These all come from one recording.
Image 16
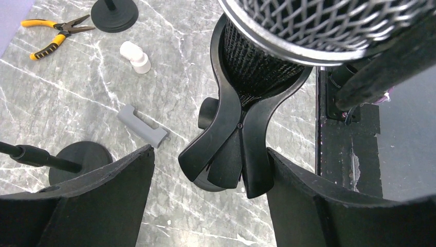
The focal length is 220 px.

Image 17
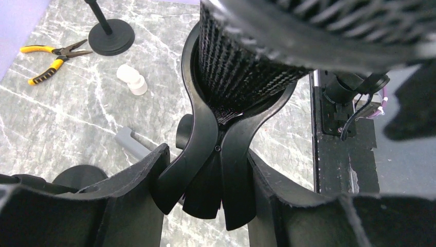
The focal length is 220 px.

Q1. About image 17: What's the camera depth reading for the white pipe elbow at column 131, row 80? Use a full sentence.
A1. The white pipe elbow at column 131, row 80 lies at roughly 457 mm from the camera.

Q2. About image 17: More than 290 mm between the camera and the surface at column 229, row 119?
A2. no

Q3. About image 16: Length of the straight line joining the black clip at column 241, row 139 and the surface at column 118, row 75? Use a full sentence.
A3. In the real scene, the black clip at column 241, row 139 and the surface at column 118, row 75 are separated by 442 mm, point to point.

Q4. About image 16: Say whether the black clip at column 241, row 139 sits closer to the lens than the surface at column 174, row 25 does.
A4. yes

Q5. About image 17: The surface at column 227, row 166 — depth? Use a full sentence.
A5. The z-distance from the camera to the surface at column 227, row 166 is 108 mm.

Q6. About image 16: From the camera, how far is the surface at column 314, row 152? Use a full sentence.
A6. Along the camera's viewing axis, the surface at column 314, row 152 is 441 mm out.

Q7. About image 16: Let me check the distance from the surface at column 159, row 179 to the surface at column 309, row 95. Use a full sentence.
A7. A straight line from the surface at column 159, row 179 to the surface at column 309, row 95 would be 356 mm long.

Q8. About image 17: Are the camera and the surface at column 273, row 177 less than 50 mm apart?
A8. no

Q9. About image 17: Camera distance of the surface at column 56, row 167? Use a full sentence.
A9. The estimated depth of the surface at column 56, row 167 from the camera is 427 mm.

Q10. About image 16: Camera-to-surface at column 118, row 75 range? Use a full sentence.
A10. Along the camera's viewing axis, the surface at column 118, row 75 is 485 mm out.

